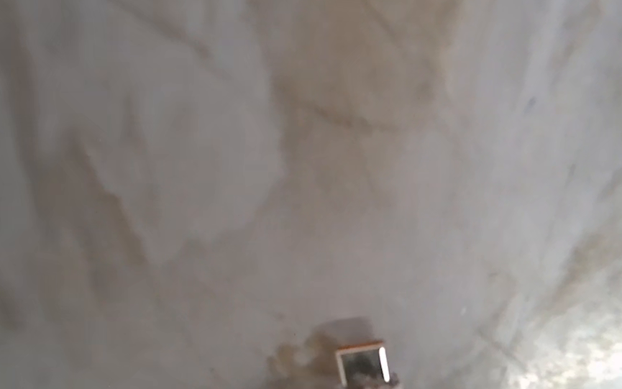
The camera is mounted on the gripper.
Q: Distance of the surface at column 223, row 359 from the lens?
A: approximately 7.9 centimeters
Q: For this image, determine the depth of the surface at column 616, row 176.
A: approximately 6.5 centimeters
Q: Roughly how far is the surface at column 323, row 59 from the surface at column 592, row 57 in the actual scene?
A: approximately 3.5 centimeters
Q: Camera distance of the surface at column 611, row 237?
A: approximately 6.7 centimeters
Q: what is distance of the surface at column 592, row 57 to the camera
A: approximately 6.2 centimeters
